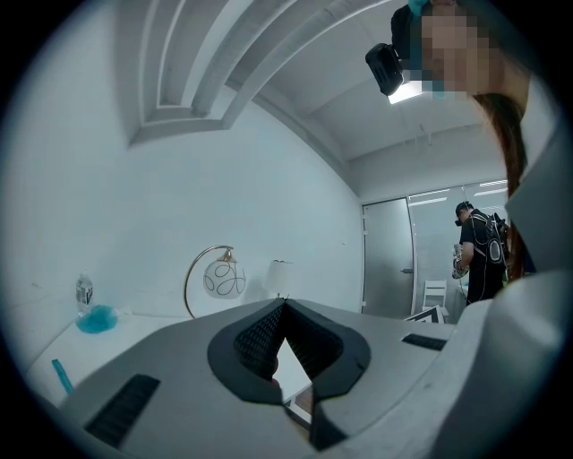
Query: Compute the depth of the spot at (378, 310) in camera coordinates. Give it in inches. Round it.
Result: 78 in.
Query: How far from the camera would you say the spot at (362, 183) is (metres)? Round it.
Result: 2.57 m.
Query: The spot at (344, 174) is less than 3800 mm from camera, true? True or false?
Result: True.
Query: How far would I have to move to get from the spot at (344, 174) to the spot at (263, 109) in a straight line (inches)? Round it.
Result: 83 in.
